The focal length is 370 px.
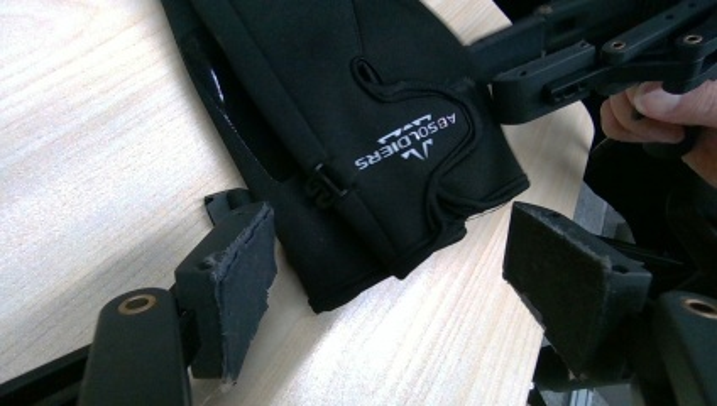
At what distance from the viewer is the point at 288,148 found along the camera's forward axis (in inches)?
4.77

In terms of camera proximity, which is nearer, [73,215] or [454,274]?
[73,215]

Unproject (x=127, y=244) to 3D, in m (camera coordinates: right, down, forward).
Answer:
(-0.069, 0.012, 0.109)

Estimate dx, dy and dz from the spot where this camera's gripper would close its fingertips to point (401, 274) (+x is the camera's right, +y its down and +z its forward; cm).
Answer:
(0.6, 1.9, 2.4)

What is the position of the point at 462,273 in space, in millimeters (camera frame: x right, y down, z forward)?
(48, 33, 171)

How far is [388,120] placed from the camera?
0.483 ft

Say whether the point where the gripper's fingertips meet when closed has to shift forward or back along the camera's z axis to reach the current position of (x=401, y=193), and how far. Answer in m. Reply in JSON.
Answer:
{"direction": "forward", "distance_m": 0.029}

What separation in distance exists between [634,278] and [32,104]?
0.161 meters

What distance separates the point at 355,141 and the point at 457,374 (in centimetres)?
10.3

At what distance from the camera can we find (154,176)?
0.393 ft

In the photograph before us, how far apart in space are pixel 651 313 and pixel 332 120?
11.1 centimetres

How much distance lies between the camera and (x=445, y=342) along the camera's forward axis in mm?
152

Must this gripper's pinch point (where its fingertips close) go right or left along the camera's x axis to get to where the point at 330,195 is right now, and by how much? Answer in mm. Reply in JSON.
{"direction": "left", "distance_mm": 19}

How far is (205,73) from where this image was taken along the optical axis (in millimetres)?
135

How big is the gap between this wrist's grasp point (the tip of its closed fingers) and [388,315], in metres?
0.047

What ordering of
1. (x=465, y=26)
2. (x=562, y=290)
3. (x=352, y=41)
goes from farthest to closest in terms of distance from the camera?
(x=465, y=26), (x=352, y=41), (x=562, y=290)

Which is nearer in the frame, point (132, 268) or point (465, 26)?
point (132, 268)

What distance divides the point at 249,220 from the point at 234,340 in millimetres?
26

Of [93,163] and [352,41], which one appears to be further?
[352,41]

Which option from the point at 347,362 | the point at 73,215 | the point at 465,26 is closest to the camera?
the point at 73,215

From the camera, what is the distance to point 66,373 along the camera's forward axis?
5.6cm

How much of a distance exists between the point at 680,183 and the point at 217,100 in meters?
0.316

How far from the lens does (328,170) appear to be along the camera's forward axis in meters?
0.127

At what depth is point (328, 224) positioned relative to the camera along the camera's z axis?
135mm

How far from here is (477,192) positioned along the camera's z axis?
0.507 ft

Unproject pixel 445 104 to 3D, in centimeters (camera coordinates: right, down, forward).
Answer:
(3.7, -4.3, 15.8)

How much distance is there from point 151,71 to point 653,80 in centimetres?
19.0
